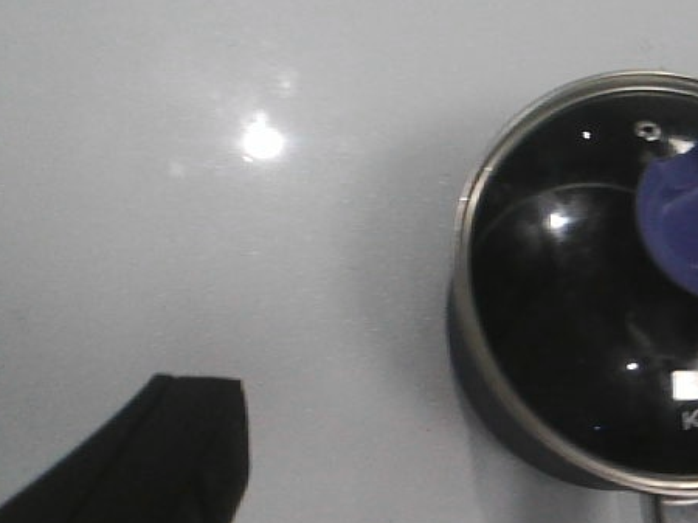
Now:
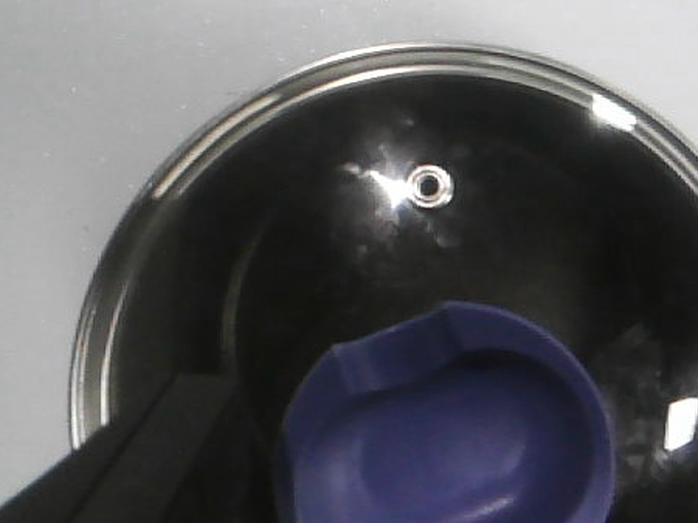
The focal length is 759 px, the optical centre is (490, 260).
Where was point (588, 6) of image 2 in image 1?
hidden
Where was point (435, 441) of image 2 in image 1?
out of view
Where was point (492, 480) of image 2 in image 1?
out of view
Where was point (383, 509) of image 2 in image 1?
[694, 240]
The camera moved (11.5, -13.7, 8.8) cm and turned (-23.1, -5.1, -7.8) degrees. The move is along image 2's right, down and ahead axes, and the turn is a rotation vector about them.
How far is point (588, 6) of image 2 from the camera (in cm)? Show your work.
Match in image 1: hidden, so can't triangulate
Estimated depth ≈ 26.8 cm
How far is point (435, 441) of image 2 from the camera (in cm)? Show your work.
Match in image 1: out of view, so can't triangulate
Estimated depth ≈ 13.7 cm
